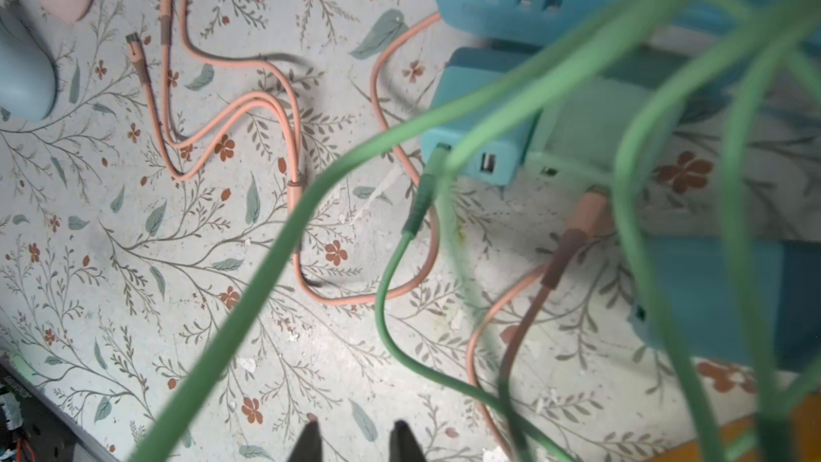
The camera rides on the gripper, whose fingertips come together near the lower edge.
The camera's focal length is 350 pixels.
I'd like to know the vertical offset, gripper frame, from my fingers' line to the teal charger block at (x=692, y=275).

2.5 centimeters up

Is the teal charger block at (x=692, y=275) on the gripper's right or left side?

right

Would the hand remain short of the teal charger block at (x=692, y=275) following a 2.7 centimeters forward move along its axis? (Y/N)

Y

